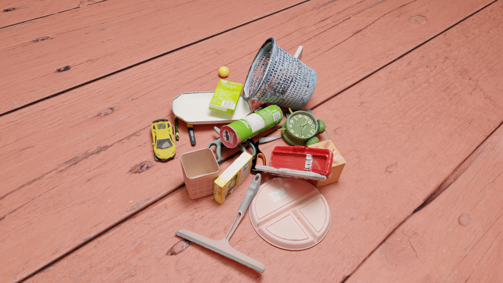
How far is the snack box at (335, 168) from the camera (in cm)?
106.8
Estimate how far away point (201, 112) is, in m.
1.197
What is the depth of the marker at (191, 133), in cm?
116.5
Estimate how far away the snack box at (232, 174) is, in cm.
101.1
